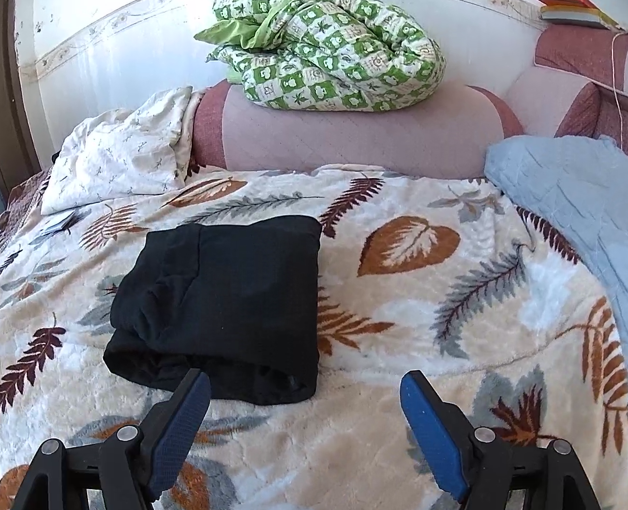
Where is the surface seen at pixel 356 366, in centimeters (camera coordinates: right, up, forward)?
(3.3, -8.4, 21.3)

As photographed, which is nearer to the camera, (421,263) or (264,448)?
(264,448)

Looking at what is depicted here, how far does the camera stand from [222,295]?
214 millimetres

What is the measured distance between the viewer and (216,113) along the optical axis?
1.893ft

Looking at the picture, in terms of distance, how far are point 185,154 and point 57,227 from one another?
0.31 meters

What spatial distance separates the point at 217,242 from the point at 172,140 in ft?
1.39

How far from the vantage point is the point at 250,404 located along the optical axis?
194 millimetres

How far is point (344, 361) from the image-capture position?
0.703 feet

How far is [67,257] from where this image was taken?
0.36 meters

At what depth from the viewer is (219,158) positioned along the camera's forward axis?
60.3 cm

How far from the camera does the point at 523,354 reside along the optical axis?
21.7cm

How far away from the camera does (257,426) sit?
0.585ft

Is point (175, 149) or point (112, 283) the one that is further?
point (175, 149)

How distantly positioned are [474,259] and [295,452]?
30.5 centimetres

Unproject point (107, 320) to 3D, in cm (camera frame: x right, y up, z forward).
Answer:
(-22.1, -6.4, 25.7)

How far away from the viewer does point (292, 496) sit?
5.35 inches

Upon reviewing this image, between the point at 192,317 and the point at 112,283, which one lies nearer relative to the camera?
the point at 192,317

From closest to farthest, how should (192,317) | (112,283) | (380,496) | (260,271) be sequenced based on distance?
(380,496)
(192,317)
(260,271)
(112,283)

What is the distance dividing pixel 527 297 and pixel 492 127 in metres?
0.45

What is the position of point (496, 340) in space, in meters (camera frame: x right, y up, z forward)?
(0.175, -0.075, 0.236)

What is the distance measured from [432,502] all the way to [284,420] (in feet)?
0.39

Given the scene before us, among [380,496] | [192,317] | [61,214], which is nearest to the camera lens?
[380,496]

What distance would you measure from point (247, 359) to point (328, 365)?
68mm
